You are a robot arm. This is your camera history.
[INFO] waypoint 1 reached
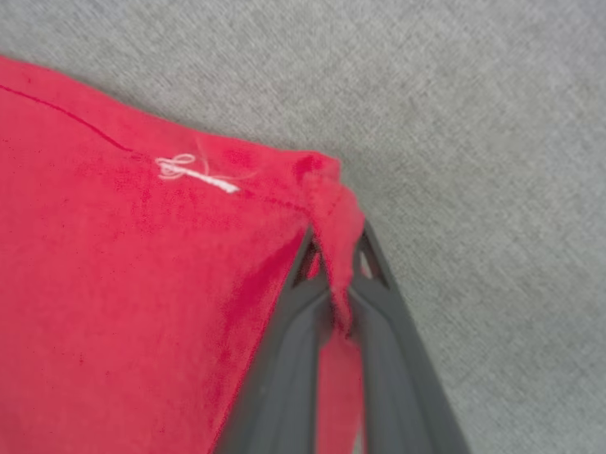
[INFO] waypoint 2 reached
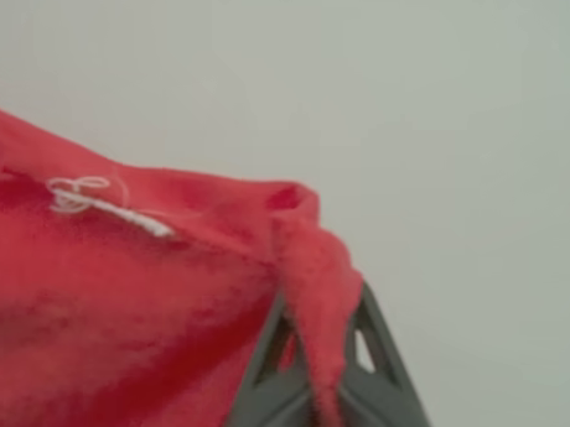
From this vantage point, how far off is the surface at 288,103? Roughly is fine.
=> 27 centimeters
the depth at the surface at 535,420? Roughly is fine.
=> 28 centimeters
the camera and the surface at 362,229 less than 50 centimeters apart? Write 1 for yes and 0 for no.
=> 1
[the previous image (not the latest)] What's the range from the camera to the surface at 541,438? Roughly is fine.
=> 16 centimeters
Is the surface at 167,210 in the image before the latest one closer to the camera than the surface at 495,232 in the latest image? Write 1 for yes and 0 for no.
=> 1
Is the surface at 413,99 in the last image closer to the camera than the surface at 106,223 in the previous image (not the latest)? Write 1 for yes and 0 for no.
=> 0
